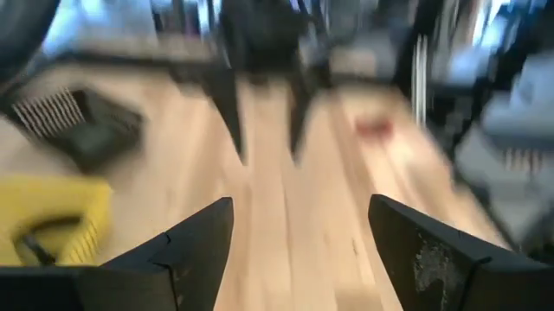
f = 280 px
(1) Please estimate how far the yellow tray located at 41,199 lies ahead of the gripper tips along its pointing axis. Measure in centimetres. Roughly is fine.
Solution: Around 15 cm to go.
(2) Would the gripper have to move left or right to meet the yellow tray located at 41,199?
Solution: I'd say left.
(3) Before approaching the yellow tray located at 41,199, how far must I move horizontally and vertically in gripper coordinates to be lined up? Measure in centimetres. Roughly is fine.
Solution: It's 25 cm left and 8 cm down.
